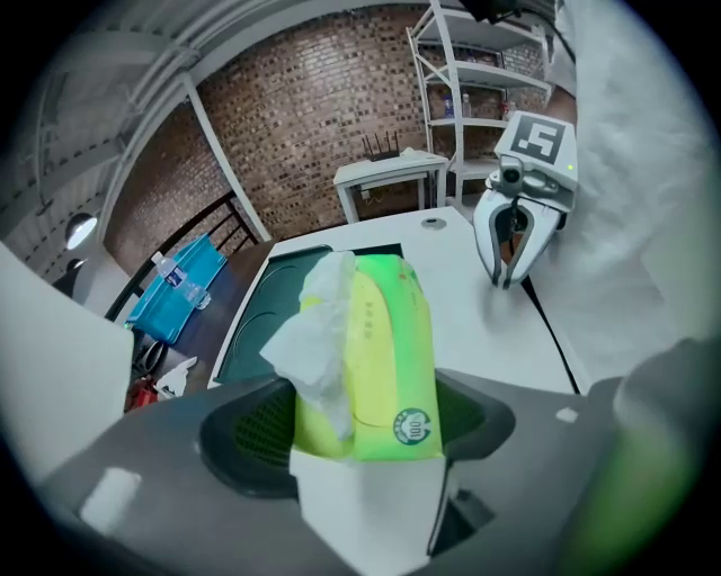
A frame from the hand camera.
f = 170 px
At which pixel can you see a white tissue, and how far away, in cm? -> column 318, row 327, 8.1 centimetres
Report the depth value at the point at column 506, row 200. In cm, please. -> 14.5 centimetres
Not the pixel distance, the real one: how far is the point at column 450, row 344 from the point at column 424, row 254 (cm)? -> 20.2 centimetres
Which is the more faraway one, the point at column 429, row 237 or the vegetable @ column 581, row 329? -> I can't spot any vegetable.
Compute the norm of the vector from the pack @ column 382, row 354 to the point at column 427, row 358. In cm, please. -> 2.3 centimetres
